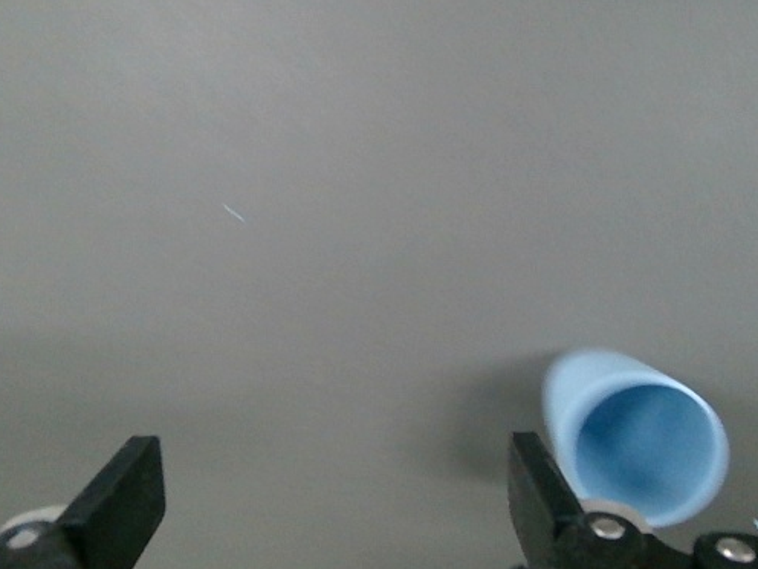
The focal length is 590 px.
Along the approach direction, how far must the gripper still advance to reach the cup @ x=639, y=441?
18.5 cm.
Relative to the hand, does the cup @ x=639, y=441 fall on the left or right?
Right.
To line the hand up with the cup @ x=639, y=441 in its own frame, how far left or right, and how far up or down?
Right by 17.0 cm / down by 7.0 cm.
